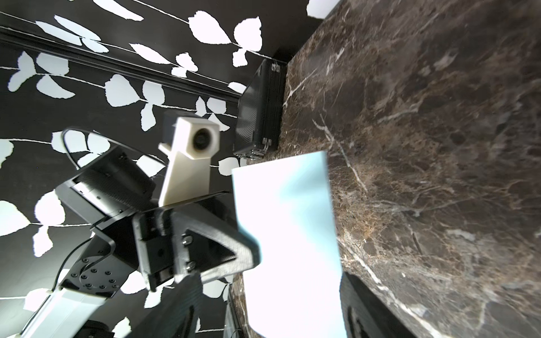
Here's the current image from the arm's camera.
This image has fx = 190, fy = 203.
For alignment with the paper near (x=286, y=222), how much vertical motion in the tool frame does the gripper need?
up by 7 mm
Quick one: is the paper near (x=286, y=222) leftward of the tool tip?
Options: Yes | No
No
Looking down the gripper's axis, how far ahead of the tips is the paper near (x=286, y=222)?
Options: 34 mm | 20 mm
34 mm
